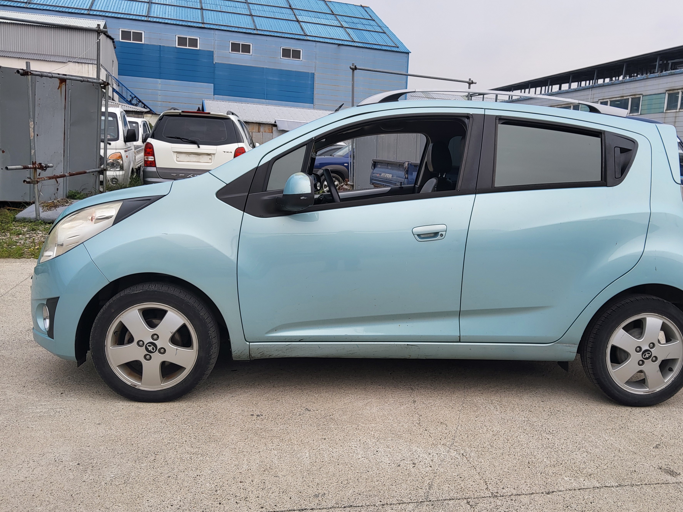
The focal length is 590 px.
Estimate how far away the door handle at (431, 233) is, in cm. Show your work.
Opposite edges: (412, 233), (446, 230)
Real size ≈ 15.9 cm
Size in the image = √((446 - 412)² + (233 - 230)²) = 34 px
Distance from the camera = focal length · real size / size in the image = 590 · 15.9 / 34 = 275.9 cm
